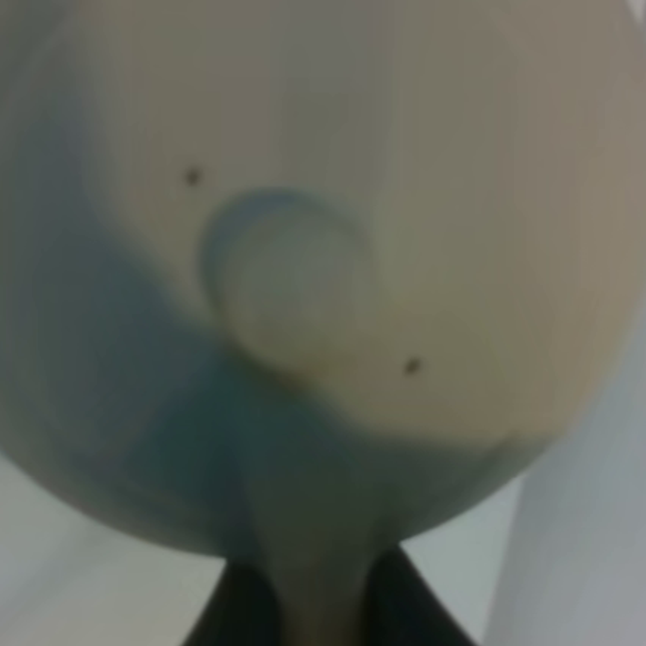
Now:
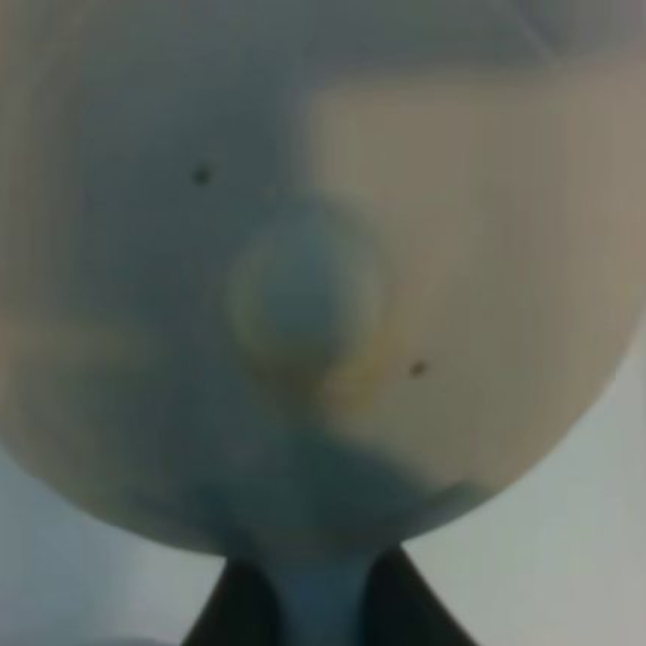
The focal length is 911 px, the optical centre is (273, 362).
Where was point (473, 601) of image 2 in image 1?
hidden
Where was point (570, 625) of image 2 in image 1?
hidden
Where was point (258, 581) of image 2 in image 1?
on the gripper
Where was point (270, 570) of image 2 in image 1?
on the gripper
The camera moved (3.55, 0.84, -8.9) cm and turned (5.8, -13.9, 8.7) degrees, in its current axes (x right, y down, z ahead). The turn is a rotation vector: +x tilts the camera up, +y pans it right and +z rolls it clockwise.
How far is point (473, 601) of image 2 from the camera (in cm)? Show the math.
Match in image 1: hidden, so can't triangulate
Estimated depth ≈ 38.4 cm
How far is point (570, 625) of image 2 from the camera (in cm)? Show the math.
Match in image 1: hidden, so can't triangulate
Estimated depth ≈ 43.4 cm
